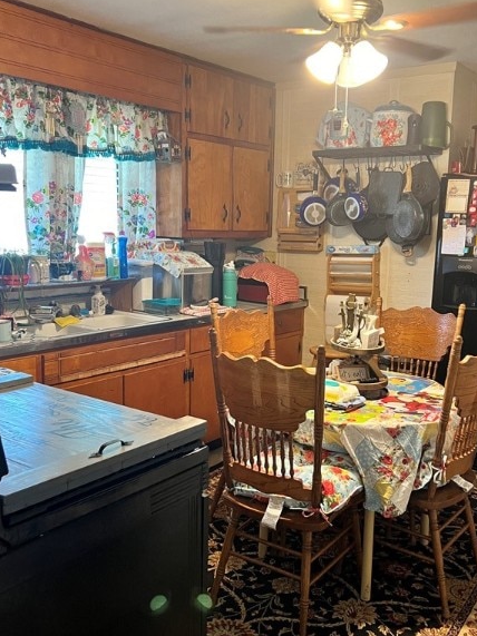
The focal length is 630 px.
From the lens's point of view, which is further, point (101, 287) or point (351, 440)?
point (101, 287)

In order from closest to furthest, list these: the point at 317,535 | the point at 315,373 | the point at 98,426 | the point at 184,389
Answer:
the point at 98,426 < the point at 315,373 < the point at 317,535 < the point at 184,389

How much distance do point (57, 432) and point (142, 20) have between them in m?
2.56

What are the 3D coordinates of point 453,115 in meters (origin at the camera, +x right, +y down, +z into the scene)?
(1.38, -1.30, 4.05)

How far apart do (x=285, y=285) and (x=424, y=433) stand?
7.62 ft

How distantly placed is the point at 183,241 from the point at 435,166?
5.72ft

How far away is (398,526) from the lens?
2748 millimetres

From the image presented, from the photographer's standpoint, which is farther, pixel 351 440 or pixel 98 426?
pixel 351 440

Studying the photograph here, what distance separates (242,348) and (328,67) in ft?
4.13

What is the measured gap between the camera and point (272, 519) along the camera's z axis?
2.22 m

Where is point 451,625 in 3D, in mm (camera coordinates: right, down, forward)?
(799, 1152, 2316)

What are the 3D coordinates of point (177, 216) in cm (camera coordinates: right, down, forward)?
(-39, -65, 410)

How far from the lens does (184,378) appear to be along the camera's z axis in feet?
12.3

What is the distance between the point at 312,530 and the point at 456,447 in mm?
662

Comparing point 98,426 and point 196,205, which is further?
point 196,205

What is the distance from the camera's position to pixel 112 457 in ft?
4.35

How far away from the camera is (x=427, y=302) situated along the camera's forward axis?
4289 mm

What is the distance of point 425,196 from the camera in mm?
4121

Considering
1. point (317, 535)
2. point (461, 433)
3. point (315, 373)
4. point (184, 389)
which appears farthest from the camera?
point (184, 389)

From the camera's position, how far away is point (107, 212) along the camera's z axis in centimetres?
396

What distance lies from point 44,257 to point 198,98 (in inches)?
57.7

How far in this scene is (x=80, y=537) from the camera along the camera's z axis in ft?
4.23

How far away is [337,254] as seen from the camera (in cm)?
435
